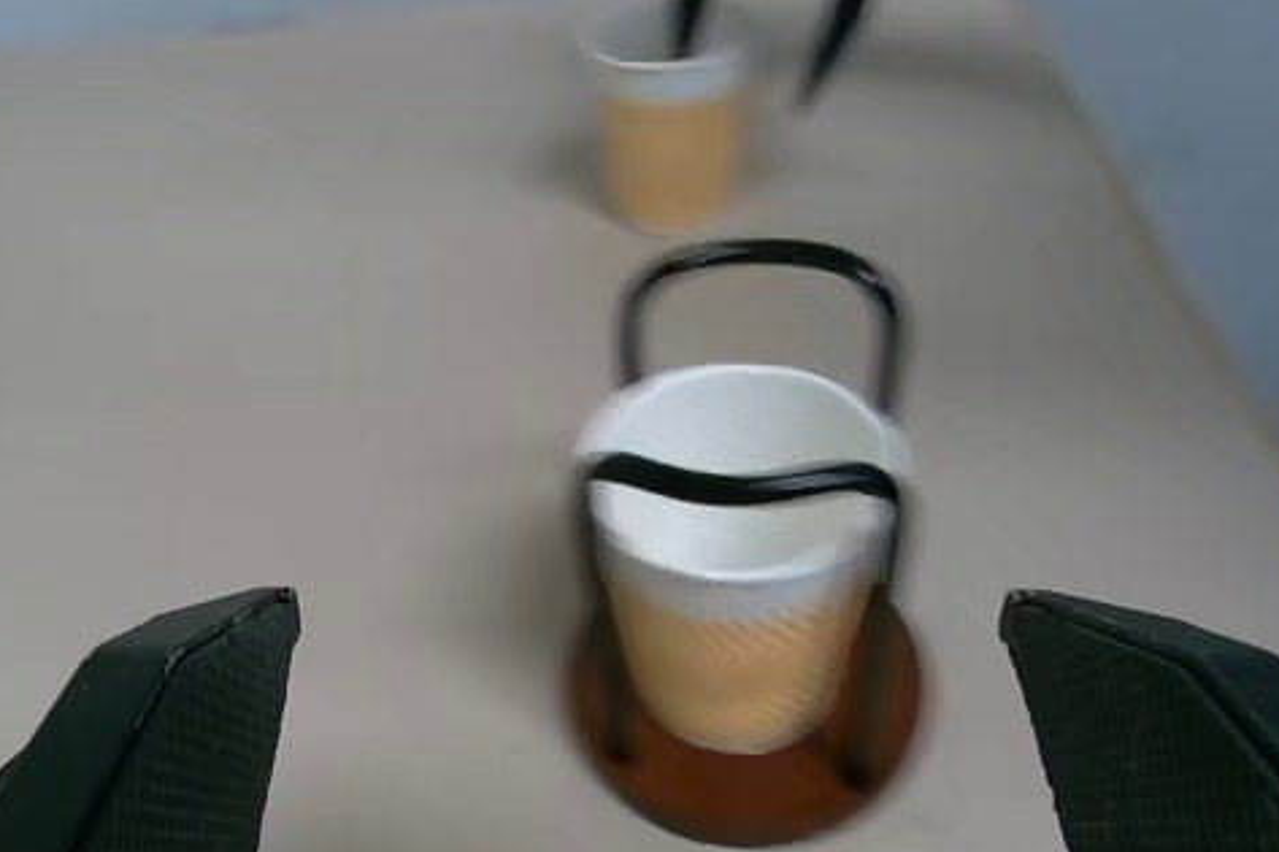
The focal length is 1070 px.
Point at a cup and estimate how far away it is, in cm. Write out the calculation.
Position in the image: (674, 117)
Opposite edges: (604, 129), (745, 102)
Apparent size = √((745 − 604)² + (129 − 102)²) = 144 px
True size ≈ 5.8 cm
Distance from the camera = focal length × true size ÷ apparent size = 1070 × 5.8 ÷ 144 = 43.1 cm
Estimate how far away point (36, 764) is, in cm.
6.6
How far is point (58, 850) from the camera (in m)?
0.061
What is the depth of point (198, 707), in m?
0.077
